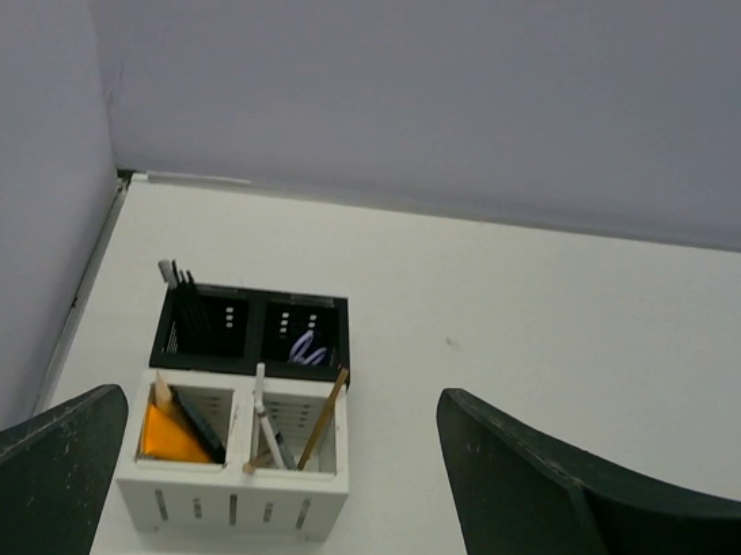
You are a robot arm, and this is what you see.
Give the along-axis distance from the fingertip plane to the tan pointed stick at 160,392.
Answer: 0.168 metres forward.
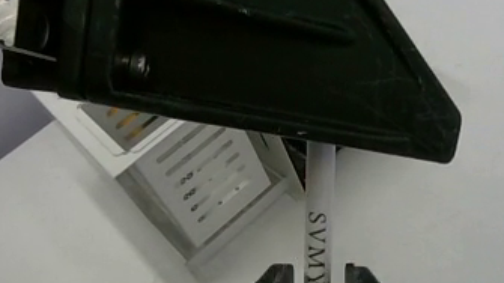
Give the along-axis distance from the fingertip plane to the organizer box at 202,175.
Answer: 0.188 metres forward.
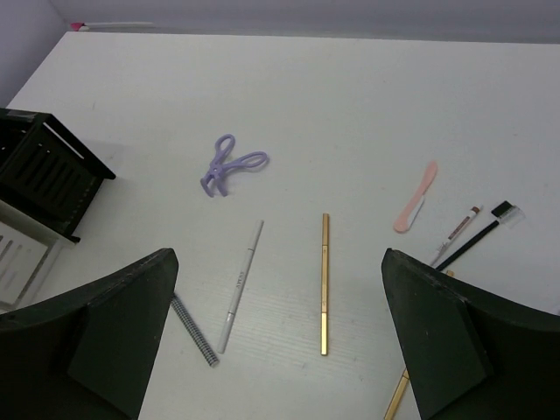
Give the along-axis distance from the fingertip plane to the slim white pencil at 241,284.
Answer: 0.102 metres forward.
